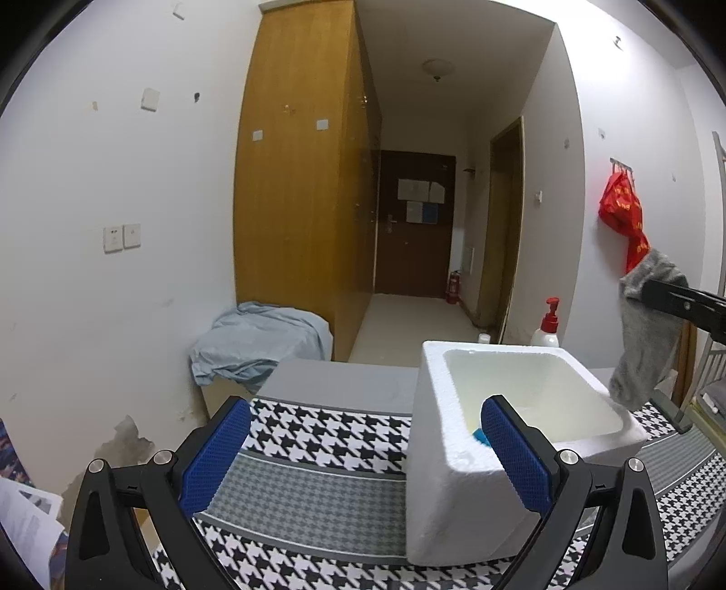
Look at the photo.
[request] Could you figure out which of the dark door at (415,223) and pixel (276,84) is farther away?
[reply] That's the dark door at (415,223).
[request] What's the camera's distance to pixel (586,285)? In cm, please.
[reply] Roughly 113.4 cm.
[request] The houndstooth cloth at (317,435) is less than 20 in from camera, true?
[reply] Yes
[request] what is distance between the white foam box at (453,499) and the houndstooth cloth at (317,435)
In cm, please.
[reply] I get 26.7 cm.
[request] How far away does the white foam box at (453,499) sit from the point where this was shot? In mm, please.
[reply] Somewhere near 133 mm.
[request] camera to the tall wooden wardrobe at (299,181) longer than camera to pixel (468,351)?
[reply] Yes
